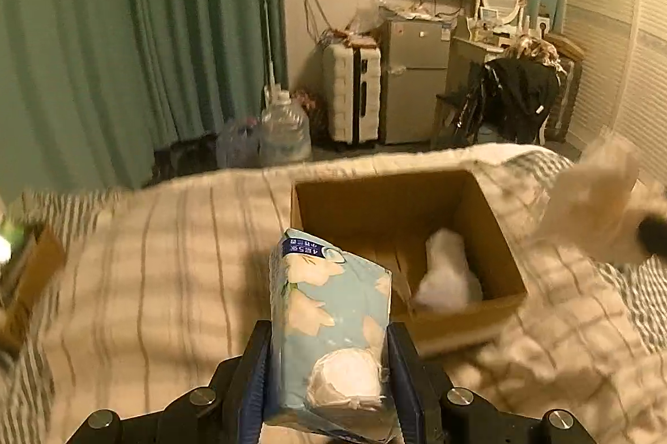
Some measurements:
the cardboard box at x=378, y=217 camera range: 44.6 cm.
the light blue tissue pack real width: 3.6 cm.
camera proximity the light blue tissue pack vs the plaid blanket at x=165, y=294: The light blue tissue pack.
